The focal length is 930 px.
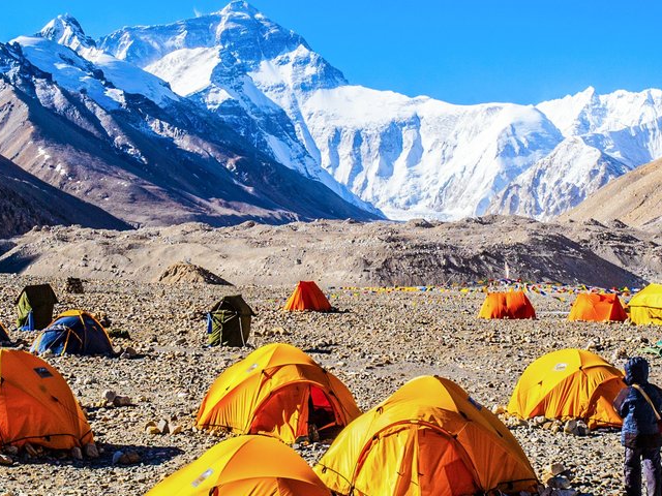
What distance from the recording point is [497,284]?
58176 millimetres

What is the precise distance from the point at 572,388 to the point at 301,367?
4384 millimetres

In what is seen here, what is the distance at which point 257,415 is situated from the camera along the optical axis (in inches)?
542

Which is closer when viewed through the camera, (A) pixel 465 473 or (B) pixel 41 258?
(A) pixel 465 473

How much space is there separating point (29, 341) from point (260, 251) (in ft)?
137

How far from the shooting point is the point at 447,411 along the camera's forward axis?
35.4ft

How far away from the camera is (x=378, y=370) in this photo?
20.9 meters

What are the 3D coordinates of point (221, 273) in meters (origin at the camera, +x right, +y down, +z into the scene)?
(-7.28, 1.69, 61.86)

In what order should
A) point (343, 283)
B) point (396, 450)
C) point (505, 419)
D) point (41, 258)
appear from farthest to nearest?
point (41, 258), point (343, 283), point (505, 419), point (396, 450)

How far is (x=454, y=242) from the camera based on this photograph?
6819cm

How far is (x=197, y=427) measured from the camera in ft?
46.5

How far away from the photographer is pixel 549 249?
2649 inches

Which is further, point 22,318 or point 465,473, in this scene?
point 22,318

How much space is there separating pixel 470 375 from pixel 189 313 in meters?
12.2

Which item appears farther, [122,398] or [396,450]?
[122,398]

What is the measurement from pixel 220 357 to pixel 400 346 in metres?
5.32

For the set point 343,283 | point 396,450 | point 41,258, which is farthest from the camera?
point 41,258

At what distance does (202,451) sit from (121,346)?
10.5m

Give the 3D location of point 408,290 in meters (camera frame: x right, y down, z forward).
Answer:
(4.24, 2.37, 51.73)

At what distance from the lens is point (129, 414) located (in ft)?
49.6

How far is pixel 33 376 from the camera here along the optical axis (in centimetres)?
1265

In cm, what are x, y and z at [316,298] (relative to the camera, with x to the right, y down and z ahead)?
(-57, 188, 3502)

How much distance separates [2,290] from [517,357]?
18.9 m
